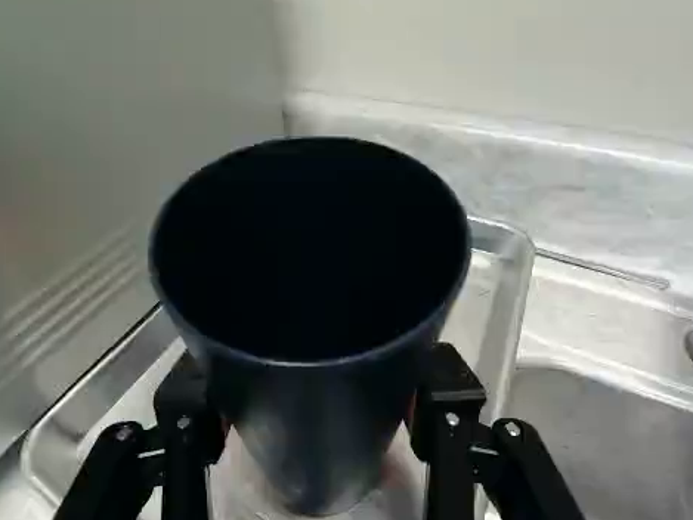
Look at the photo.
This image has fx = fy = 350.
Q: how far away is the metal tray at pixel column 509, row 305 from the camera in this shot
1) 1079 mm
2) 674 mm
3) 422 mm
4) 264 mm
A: 4)
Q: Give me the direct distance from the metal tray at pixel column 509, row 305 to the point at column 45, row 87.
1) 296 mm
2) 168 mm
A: 1)
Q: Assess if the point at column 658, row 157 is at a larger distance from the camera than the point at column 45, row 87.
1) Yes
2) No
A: 1)
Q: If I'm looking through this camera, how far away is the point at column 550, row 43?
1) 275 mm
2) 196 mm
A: 1)
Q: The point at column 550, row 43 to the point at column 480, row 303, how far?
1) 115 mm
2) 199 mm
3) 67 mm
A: 2)
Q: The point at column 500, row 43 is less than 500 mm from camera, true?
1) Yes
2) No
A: 1)
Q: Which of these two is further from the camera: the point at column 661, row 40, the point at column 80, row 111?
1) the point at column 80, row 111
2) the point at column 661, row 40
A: 2)
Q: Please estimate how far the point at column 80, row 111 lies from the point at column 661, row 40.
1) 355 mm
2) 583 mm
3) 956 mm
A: 1)
